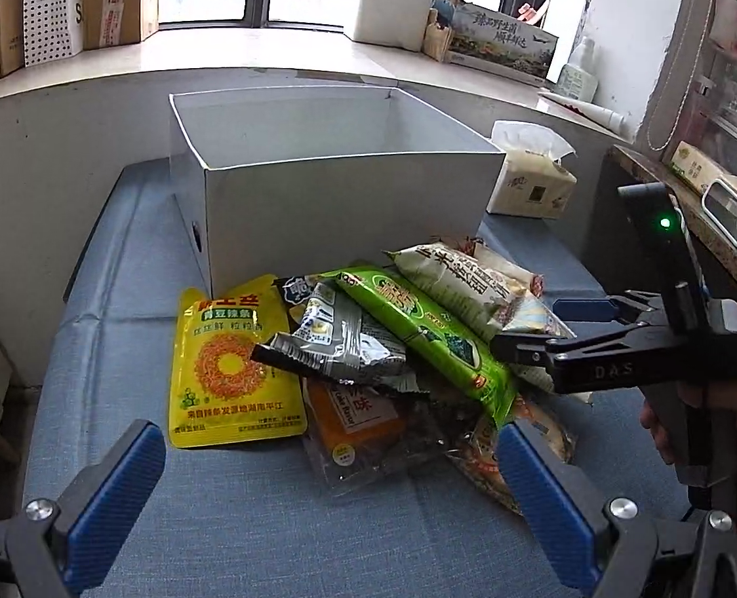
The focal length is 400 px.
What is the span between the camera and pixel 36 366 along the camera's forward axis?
0.66m

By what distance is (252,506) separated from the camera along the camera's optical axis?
0.20m

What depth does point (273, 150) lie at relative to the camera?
45.3 cm

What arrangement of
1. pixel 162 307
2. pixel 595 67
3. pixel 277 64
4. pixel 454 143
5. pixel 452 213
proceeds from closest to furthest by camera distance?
pixel 162 307, pixel 452 213, pixel 454 143, pixel 277 64, pixel 595 67

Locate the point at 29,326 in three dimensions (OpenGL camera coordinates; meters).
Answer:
(-0.667, -0.052, -0.589)

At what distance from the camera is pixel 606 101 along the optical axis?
0.72 m

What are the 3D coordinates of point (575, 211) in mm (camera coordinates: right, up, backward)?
(444, 186, -768)

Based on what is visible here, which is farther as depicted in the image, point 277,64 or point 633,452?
point 277,64

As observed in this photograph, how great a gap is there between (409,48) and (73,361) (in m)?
0.90

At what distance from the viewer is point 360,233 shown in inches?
13.39

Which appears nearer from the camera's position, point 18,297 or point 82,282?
point 82,282

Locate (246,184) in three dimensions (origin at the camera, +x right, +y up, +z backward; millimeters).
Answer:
(-80, 77, -253)

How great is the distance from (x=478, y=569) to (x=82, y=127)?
0.64 meters

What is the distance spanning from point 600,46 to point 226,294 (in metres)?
0.97

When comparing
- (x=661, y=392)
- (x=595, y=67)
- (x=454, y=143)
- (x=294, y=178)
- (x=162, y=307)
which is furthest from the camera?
(x=595, y=67)

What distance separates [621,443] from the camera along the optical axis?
0.941 feet

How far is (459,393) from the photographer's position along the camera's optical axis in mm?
264

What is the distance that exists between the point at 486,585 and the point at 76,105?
656 mm

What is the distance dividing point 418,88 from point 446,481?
19.86 inches

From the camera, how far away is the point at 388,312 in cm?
24.8

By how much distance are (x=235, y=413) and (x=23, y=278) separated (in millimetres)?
602

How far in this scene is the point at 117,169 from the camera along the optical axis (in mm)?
468

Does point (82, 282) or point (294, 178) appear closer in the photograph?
point (294, 178)
